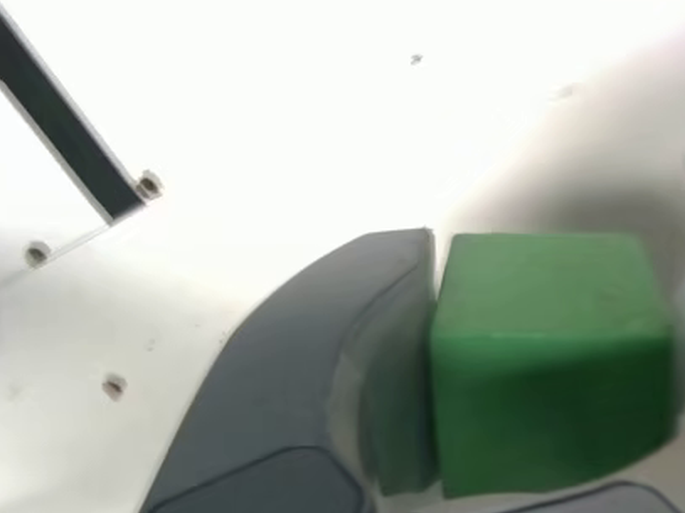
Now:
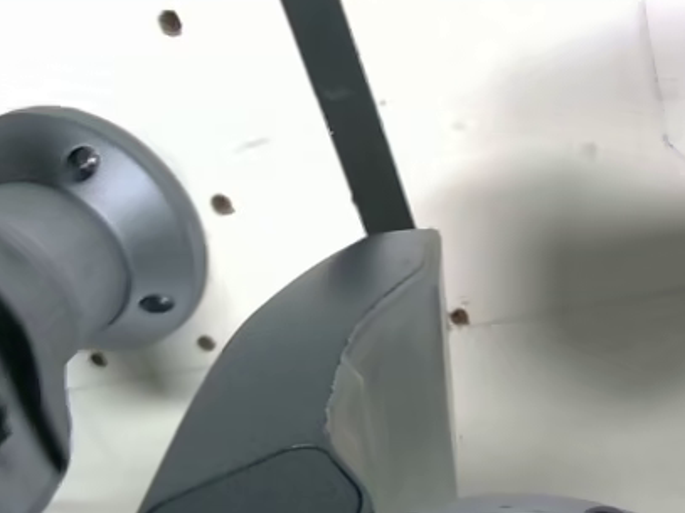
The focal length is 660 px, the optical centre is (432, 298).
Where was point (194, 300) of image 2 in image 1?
out of view
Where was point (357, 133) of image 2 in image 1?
out of view
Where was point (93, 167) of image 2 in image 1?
out of view
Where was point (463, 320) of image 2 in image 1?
[154, 189]
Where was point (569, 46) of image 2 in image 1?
out of view
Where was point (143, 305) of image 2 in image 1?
out of view
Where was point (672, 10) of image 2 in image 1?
out of view
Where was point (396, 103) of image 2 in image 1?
out of view
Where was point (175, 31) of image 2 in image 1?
out of view
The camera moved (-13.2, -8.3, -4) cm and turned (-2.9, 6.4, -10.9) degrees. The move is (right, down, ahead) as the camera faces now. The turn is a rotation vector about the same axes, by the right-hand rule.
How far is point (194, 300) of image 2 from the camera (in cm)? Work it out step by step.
Same point in image 1: out of view, so can't triangulate
Depth ≈ 27.2 cm
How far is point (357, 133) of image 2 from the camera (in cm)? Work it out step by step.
Same point in image 1: out of view, so can't triangulate
Depth ≈ 23.4 cm
